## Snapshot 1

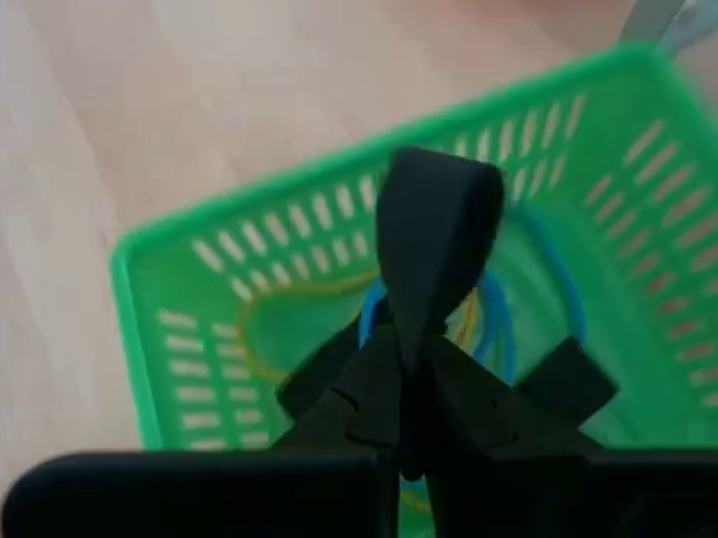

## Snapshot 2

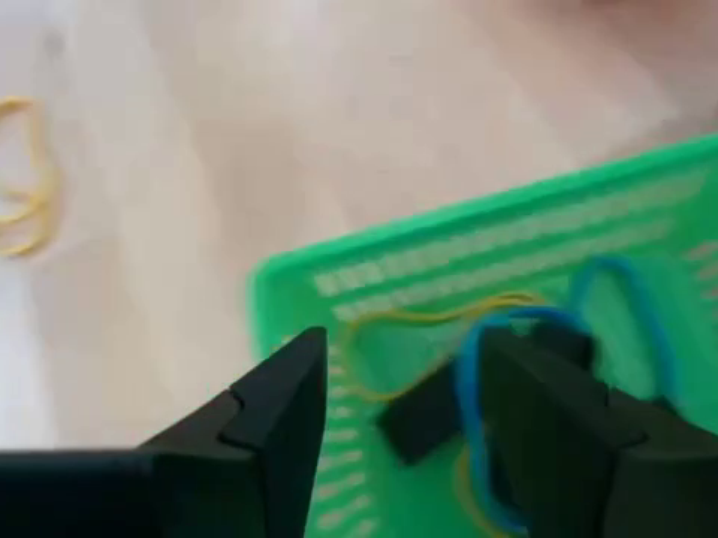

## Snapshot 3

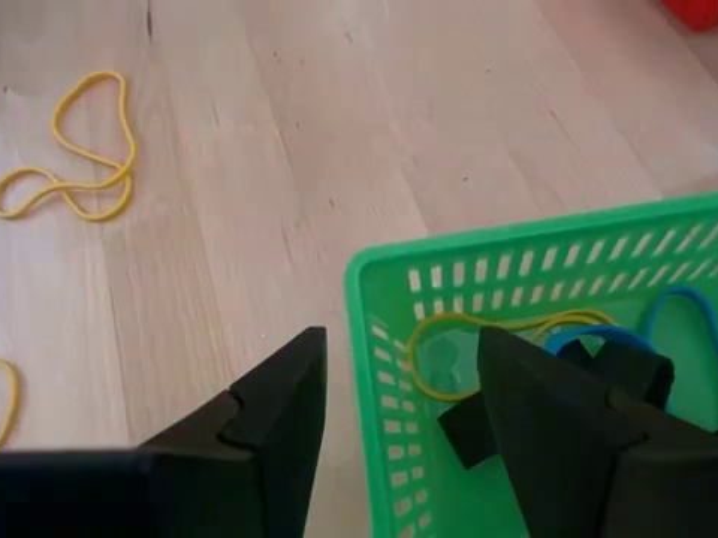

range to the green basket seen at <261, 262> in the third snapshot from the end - 151 millimeters
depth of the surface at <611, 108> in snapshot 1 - 136 millimeters
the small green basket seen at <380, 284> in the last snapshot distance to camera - 152 millimeters
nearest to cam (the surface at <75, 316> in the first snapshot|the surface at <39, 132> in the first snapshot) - the surface at <75, 316> in the first snapshot
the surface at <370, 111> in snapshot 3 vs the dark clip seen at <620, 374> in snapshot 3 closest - the dark clip seen at <620, 374> in snapshot 3
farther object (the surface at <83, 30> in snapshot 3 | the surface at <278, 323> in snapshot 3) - the surface at <83, 30> in snapshot 3
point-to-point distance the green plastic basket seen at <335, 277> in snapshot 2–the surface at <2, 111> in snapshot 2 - 224 millimeters
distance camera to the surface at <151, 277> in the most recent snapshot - 218 millimeters
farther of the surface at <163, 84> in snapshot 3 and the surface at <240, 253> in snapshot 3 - the surface at <163, 84> in snapshot 3
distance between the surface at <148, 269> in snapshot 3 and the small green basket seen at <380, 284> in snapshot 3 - 122 millimeters
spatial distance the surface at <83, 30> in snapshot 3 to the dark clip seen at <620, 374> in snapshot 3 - 323 millimeters
